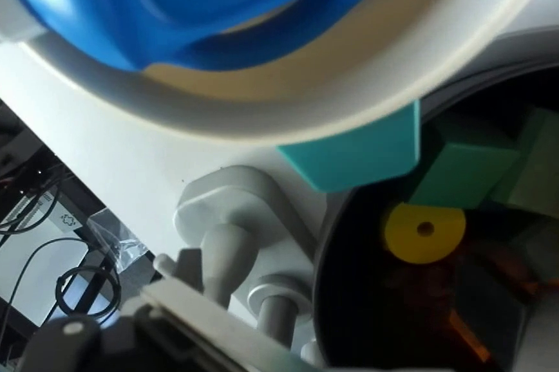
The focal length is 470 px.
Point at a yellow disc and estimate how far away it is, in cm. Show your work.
Pixel: (423, 231)
Edges: (383, 231), (461, 238)
Size in the image = √((461 - 383)² + (238 - 231)²) = 78 px
True size ≈ 3.5 cm
Depth = focal length × true size / size in the image = 470 × 3.5 / 78 = 21.1 cm
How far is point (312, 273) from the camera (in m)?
0.239
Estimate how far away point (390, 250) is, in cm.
21.2
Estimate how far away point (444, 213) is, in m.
0.203
